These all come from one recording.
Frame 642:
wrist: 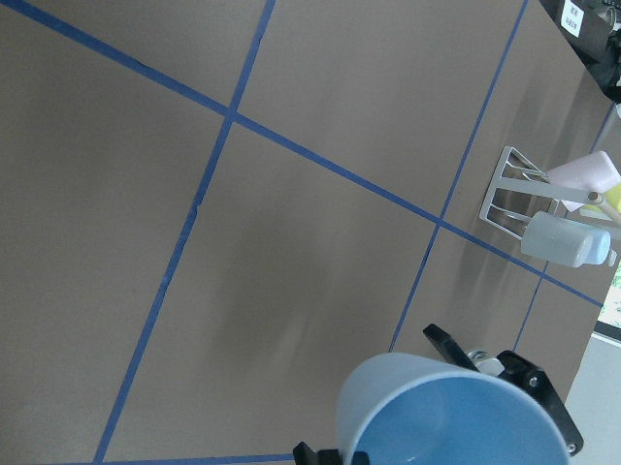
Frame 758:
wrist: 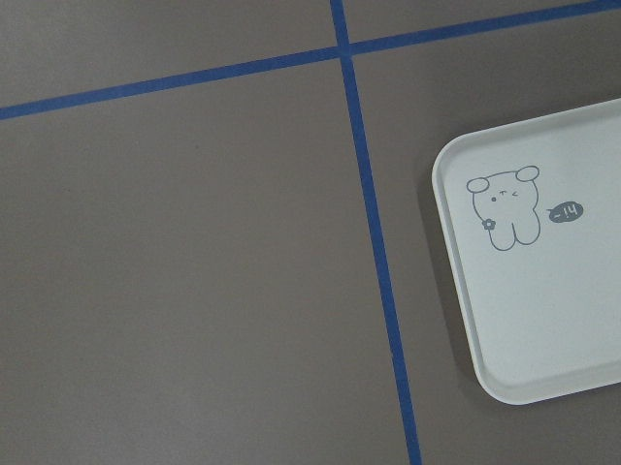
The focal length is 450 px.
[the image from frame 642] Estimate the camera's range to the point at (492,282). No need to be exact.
85 cm

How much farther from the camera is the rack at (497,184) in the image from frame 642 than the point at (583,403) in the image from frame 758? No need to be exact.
40 cm

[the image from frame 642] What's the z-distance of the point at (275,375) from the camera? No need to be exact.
59 cm

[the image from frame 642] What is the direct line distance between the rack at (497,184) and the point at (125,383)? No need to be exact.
63 cm

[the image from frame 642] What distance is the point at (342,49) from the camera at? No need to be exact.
53 cm

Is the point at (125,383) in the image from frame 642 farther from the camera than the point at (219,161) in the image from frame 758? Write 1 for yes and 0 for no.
1

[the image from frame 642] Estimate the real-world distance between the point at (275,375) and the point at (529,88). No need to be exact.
63 cm

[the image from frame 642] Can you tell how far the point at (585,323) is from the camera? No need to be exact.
117 cm

